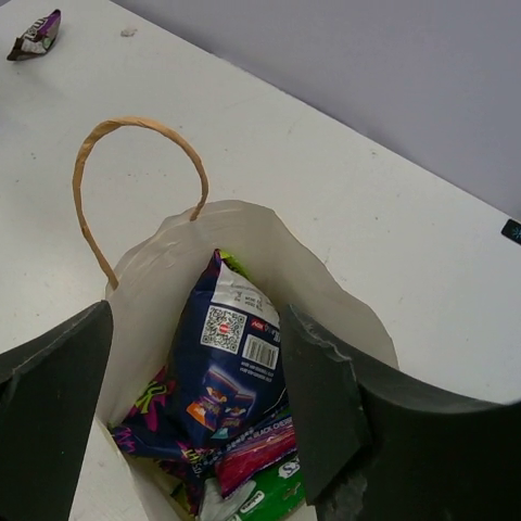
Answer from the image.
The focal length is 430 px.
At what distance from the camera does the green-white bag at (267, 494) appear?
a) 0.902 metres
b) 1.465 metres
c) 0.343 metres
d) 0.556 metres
c
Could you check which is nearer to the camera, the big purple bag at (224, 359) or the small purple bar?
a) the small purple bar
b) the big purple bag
b
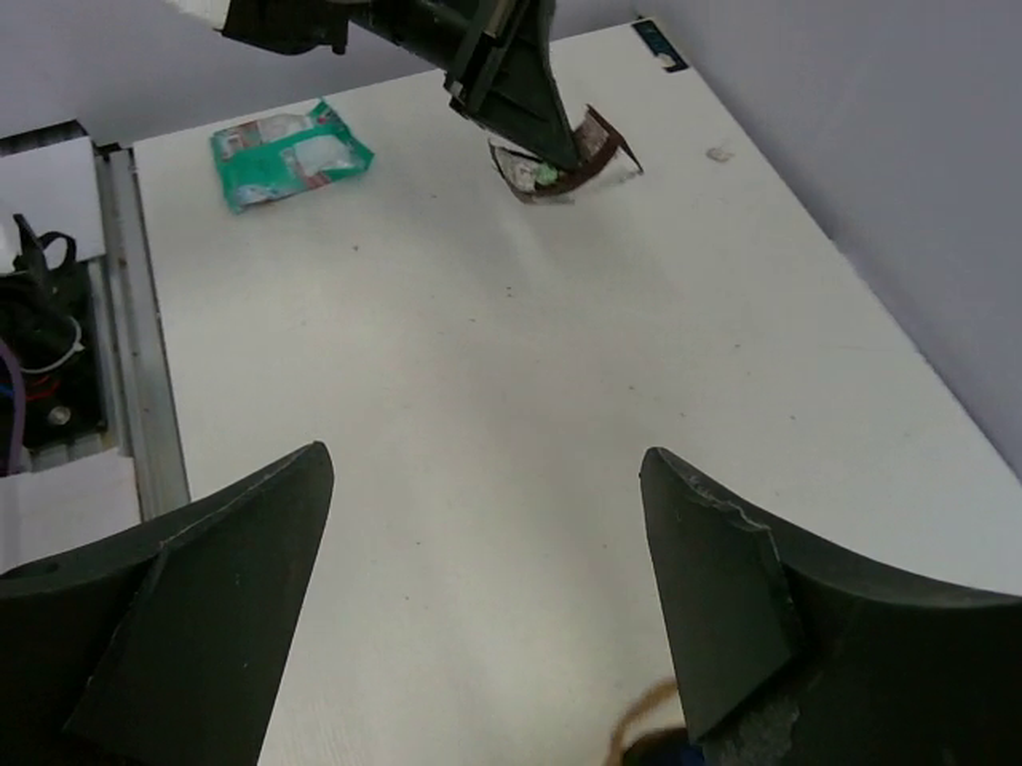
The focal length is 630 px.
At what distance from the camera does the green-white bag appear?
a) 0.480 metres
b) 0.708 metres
b
